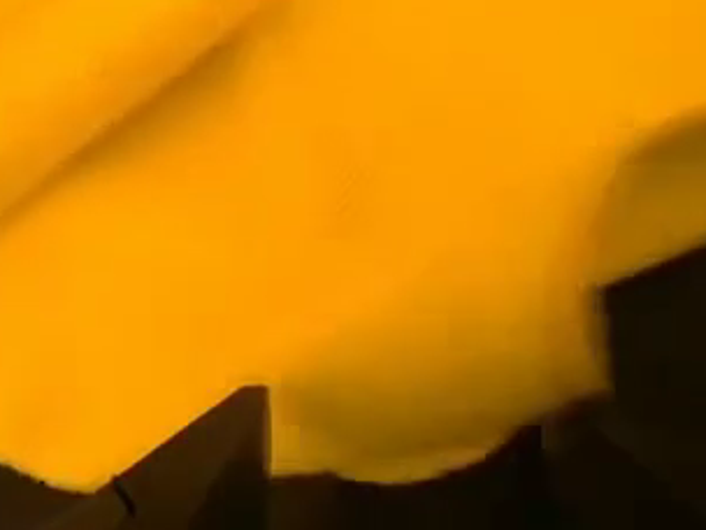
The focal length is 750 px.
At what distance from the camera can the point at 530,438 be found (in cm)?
12.8

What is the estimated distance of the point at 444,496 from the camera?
5.05 inches

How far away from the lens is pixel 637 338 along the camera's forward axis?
0.127 m

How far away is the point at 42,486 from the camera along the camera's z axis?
147 millimetres

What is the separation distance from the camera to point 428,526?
5.02 inches

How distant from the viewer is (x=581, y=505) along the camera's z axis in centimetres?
9.3
